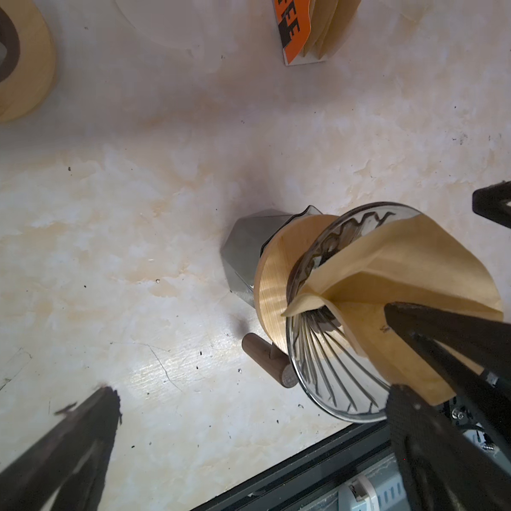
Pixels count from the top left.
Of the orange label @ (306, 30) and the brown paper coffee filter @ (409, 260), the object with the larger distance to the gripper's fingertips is the orange label.
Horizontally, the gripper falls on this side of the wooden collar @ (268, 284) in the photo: left
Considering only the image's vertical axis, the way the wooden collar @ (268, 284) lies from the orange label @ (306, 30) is down.
